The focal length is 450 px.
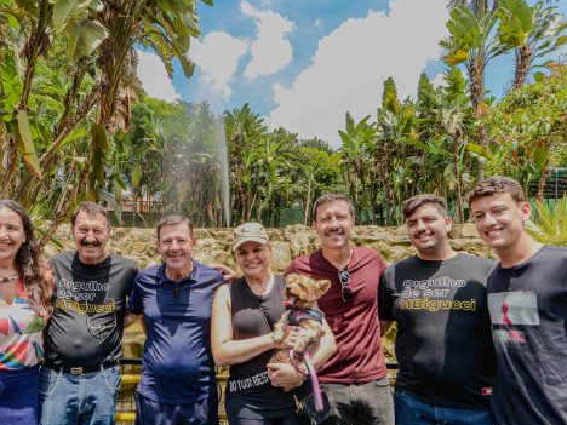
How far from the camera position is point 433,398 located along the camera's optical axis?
2.47 meters

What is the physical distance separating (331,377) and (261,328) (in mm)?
534

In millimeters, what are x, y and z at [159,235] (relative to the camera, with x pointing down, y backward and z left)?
(140, -2606, 752)

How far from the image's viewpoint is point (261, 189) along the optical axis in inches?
1218

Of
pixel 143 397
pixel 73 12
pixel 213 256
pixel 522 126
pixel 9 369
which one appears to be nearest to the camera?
pixel 9 369

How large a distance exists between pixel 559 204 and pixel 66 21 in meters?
9.80

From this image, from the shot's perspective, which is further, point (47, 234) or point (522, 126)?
point (522, 126)

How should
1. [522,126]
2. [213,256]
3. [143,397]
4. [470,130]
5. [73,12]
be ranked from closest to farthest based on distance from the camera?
[143,397] < [73,12] < [522,126] < [213,256] < [470,130]

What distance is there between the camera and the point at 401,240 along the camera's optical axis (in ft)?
34.4

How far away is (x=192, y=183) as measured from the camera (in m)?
29.7

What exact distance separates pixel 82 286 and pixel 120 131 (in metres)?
3.56

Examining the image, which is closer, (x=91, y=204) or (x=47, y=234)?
(x=91, y=204)

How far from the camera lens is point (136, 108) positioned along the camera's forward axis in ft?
96.0

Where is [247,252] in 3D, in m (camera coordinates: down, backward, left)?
(0.22, -2.41, 0.20)

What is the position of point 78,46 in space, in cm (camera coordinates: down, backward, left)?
(-161, -425, 201)

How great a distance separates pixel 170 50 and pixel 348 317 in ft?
15.5

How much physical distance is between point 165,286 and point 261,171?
2730 centimetres

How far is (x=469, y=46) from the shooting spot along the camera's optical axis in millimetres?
14522

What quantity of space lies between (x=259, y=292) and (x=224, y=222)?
26271mm

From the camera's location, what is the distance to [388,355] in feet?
29.3

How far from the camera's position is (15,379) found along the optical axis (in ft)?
6.61

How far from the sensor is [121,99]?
18.3 ft

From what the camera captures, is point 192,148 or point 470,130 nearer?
point 470,130
